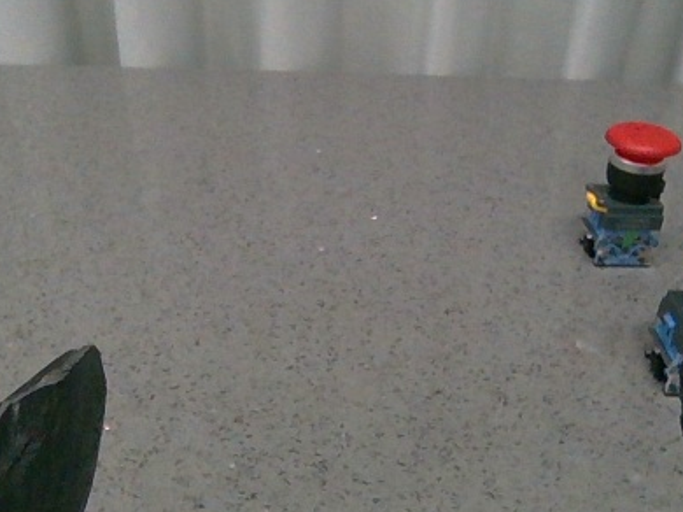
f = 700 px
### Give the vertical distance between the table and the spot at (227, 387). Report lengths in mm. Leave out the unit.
0

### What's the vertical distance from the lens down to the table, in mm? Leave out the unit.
222

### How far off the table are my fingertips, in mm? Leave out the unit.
153

